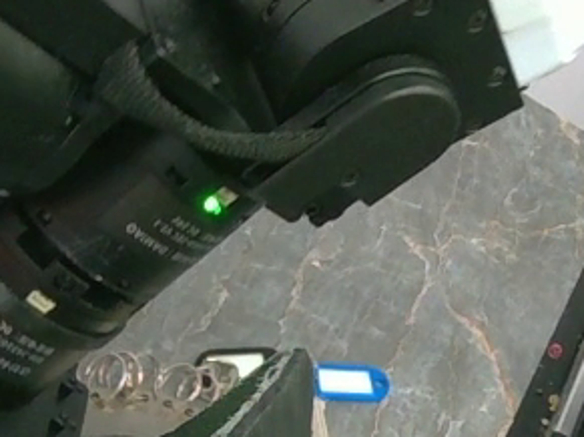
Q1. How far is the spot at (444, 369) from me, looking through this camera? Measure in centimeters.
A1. I'd estimate 51.0 centimeters.

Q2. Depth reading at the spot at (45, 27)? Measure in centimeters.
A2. About 20.7 centimeters.

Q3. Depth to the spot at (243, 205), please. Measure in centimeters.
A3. Estimated at 25.0 centimeters.

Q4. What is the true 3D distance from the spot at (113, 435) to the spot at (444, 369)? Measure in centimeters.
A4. They're about 19.0 centimeters apart.

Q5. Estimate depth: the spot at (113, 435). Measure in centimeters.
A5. I'd estimate 43.3 centimeters.

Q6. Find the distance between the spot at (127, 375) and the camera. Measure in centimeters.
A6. Its depth is about 45.7 centimeters.

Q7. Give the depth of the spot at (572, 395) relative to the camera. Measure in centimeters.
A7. It's 51.8 centimeters away.

